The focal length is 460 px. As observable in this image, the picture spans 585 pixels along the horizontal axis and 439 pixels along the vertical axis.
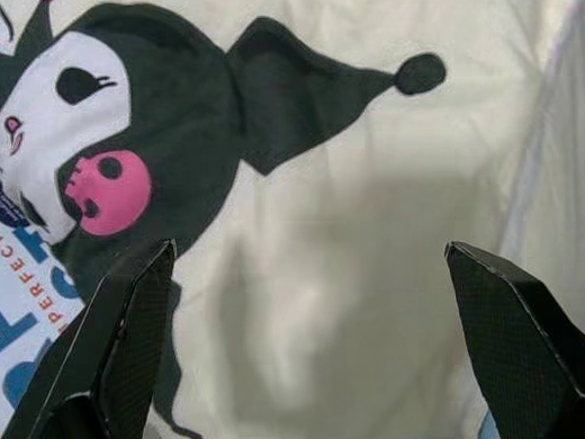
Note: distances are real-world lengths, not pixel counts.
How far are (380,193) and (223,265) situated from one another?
71 millimetres

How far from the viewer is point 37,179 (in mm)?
204

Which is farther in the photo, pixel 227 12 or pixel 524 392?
pixel 227 12

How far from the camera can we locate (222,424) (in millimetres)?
189

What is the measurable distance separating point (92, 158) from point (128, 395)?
0.477ft

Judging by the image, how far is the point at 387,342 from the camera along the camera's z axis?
179 mm

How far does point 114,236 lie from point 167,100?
0.065 metres

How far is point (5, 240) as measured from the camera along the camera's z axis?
0.283 m

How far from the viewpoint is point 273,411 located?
0.184 metres

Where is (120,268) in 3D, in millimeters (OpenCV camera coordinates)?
(-34, 10, 89)

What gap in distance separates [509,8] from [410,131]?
6.4 cm

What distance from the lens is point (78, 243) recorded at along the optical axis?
0.666 feet

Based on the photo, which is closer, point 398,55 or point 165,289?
point 165,289

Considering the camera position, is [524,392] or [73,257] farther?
[73,257]

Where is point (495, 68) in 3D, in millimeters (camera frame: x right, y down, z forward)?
(80, -60, 180)

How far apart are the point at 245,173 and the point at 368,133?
0.177ft

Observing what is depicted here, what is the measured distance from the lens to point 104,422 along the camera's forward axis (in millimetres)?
68

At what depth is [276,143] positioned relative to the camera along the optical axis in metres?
0.194

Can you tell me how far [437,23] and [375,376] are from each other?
14.6 cm

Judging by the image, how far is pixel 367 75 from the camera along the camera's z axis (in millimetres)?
194

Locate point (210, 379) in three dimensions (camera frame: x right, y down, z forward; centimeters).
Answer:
(-3.4, 6.6, 18.9)
